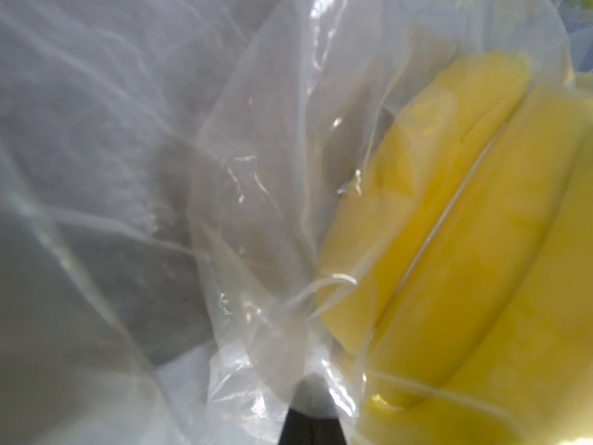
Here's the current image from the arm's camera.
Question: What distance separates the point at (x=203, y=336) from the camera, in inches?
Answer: 3.8

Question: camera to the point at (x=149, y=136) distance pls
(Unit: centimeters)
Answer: 6.1

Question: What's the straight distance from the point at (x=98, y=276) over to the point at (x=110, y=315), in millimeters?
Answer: 11

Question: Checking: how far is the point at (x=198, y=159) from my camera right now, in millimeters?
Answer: 69

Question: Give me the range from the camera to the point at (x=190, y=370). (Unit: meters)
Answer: 0.097

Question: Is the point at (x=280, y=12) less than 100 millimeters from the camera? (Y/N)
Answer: Y

